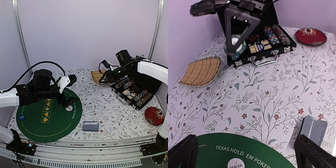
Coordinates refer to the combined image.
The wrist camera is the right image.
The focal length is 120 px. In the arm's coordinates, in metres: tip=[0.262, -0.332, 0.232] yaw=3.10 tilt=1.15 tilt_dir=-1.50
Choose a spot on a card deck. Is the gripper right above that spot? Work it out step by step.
Card deck: at (313, 130)
Spot straight below the gripper: (267, 156)
Offset right in the image ≈ 0.123 m
Offset up in the image ≈ 0.045 m
Image right, in the arm's axes = (cos(yaw), sin(yaw)) = (cos(3.10), sin(3.10)) = (-0.999, 0.042)
Image up, in the arm's axes = (-sin(yaw), cos(yaw)) = (-0.042, -0.999)
Move = offset right × image right + offset up × image up = 0.123 × (-0.999, 0.042) + 0.045 × (-0.042, -0.999) = (-0.125, -0.040) m
New position = tip + move = (0.262, -0.332) + (-0.125, -0.040) = (0.137, -0.372) m
Distance to move = √((-0.125)² + (-0.040)²) = 0.131 m
Lined up (within 0.02 m)? 0.131 ≥ 0.02, so no
